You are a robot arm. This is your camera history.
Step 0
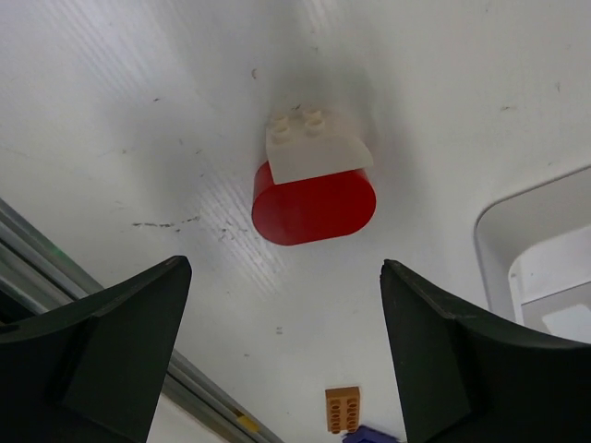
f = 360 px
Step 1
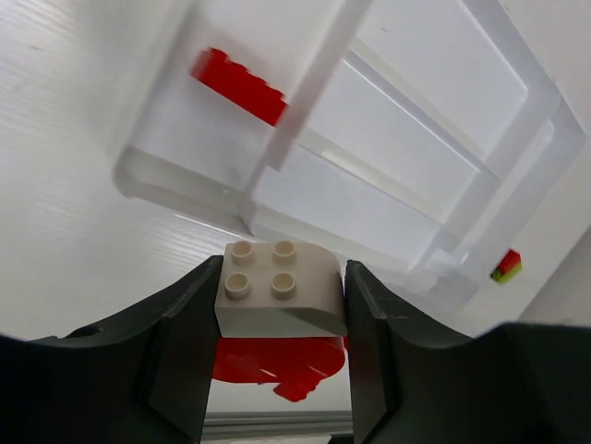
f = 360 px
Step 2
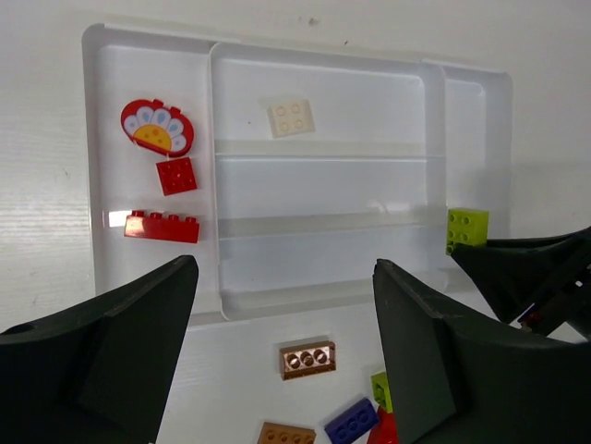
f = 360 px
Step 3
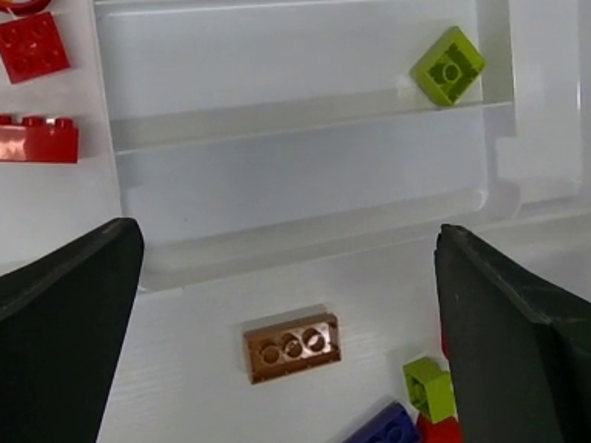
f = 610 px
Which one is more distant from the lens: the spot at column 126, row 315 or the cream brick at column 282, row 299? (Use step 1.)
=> cream brick at column 282, row 299
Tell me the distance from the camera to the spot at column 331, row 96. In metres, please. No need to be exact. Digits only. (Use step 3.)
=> 0.39
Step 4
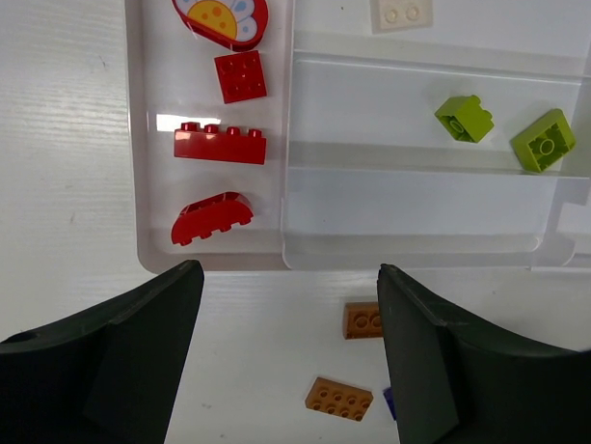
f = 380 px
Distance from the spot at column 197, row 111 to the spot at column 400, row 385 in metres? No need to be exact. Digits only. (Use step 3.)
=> 0.25
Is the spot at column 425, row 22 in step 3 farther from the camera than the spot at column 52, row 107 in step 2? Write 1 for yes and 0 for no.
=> 1
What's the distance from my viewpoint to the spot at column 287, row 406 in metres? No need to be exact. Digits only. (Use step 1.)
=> 0.49
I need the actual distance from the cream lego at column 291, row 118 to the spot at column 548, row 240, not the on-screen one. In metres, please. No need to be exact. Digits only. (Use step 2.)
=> 0.27
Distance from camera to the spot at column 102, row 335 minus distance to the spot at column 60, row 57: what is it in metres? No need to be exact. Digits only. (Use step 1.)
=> -0.15
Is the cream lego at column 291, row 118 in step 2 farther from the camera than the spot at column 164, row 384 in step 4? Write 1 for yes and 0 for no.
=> 1
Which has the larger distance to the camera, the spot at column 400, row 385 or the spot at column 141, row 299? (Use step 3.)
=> spot at column 400, row 385
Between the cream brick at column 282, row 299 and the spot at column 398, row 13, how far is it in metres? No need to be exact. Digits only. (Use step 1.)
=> 0.28
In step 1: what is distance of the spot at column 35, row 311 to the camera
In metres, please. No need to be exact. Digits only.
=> 0.28
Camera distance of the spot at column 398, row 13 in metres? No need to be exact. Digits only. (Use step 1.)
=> 0.30
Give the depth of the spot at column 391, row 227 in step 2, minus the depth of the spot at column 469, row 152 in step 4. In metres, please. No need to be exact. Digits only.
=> 0.11
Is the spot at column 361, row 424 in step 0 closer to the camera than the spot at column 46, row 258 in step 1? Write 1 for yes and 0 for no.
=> 0
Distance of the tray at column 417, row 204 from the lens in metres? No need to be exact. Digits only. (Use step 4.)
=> 0.33
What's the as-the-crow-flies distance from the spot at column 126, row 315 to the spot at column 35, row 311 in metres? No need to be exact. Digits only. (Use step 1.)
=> 0.26
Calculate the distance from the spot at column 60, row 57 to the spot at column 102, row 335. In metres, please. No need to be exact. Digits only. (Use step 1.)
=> 0.22
